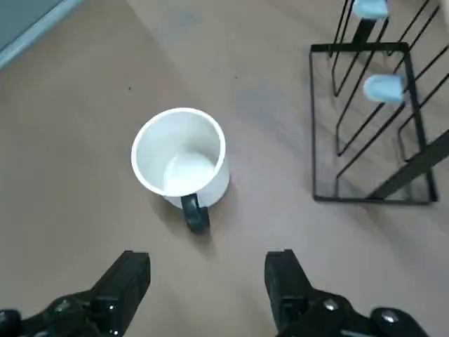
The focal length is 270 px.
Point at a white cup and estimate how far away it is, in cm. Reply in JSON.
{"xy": [178, 152], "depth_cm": 34.9}
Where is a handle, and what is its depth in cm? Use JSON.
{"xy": [197, 215], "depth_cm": 26.2}
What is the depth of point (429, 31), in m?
0.391
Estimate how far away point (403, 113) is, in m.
0.349
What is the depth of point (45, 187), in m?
0.370
